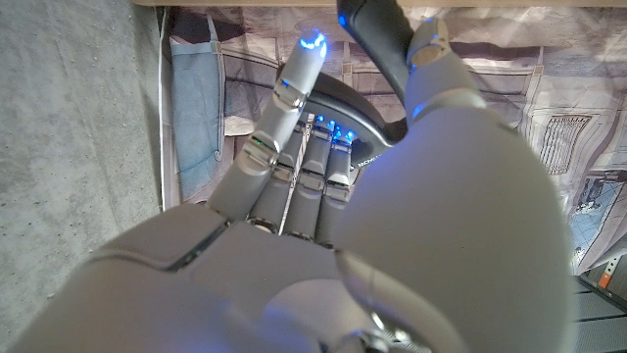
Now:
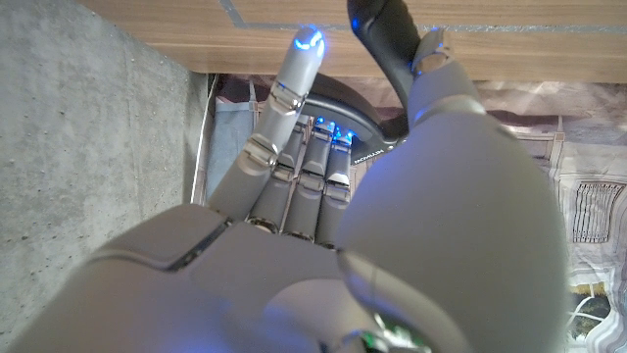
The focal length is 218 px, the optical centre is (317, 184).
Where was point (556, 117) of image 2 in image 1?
[538, 48]
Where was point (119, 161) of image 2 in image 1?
[62, 117]
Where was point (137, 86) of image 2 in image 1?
[64, 23]
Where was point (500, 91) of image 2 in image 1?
[484, 20]
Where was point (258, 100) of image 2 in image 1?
[220, 40]
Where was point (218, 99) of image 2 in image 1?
[173, 40]
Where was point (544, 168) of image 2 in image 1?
[519, 104]
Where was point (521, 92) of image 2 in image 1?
[506, 21]
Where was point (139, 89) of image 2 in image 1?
[68, 27]
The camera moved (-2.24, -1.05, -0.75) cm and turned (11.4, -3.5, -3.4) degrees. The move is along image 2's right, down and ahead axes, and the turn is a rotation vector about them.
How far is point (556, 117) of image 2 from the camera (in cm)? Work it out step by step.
Same point in image 1: (538, 48)
Lens distortion: small, but non-square pixels can throw off triangulation
Depth ≈ 63.7 cm
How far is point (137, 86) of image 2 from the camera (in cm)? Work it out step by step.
Same point in image 1: (64, 23)
Lens distortion: small, but non-square pixels can throw off triangulation
Depth ≈ 45.1 cm
